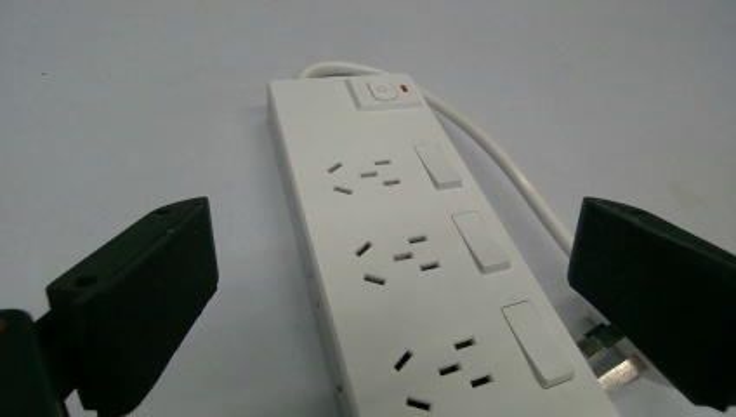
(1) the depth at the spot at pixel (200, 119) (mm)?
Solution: 212 mm
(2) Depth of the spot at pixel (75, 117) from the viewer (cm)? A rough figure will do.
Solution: 20 cm
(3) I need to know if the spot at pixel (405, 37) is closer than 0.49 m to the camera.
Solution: Yep
